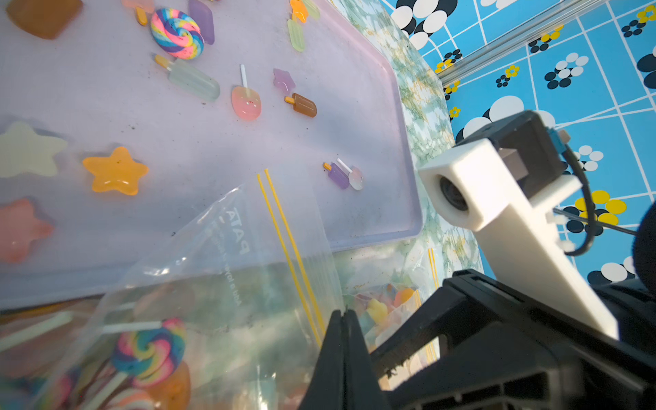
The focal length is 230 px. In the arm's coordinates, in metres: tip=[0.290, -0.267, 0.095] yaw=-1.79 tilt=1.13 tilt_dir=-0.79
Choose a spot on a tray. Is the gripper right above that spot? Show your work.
Tray: at (85, 84)
Going straight down, the gripper lands at: (240, 313)
Error right in the image: about -0.099 m
Error up in the image: about 0.099 m
Image right, in the arm's axes = (cos(yaw), sin(yaw)) = (cos(-1.79), sin(-1.79)) = (-0.217, -0.976)
Image up, in the arm's axes = (-sin(yaw), cos(yaw)) = (0.976, -0.217)
Move = error right * image right + error up * image up = -0.099 * (-0.217, -0.976) + 0.099 * (0.976, -0.217) = (0.118, 0.075) m
Goal = tip + move = (0.290, -0.267) + (0.118, 0.075) = (0.408, -0.192) m
Length of the move = sqrt(0.118^2 + 0.075^2) = 0.140 m
Lined up (within 0.02 m)? 0.140 >= 0.02, so no
